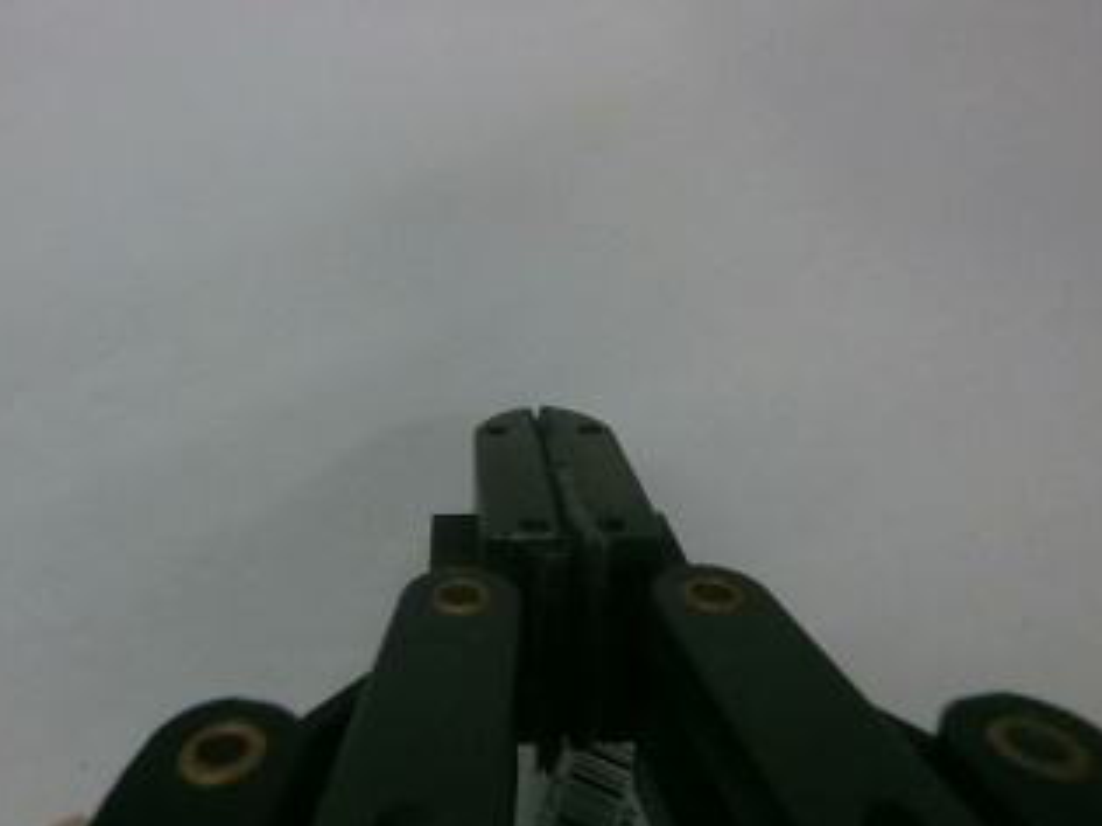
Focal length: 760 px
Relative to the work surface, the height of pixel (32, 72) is 0.00 m.
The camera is 0.12 m above the work surface.
